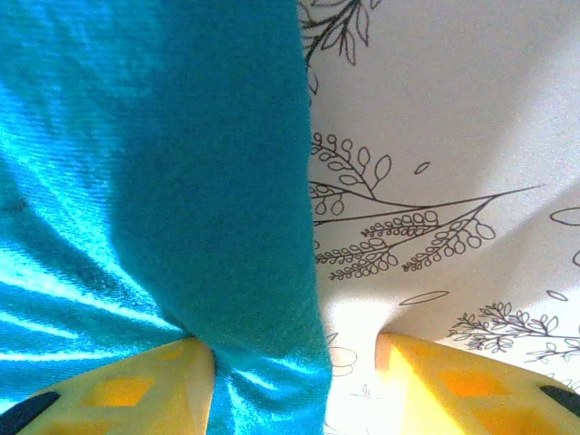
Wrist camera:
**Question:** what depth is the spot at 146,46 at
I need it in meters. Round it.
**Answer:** 0.05m

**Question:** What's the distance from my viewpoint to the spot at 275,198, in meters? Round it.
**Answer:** 0.06m

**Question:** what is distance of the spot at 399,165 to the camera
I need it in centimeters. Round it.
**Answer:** 6cm

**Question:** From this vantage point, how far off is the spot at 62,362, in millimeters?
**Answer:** 97mm

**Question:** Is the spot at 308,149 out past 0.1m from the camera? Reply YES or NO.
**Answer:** NO

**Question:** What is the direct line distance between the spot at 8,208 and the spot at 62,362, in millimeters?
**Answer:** 52mm

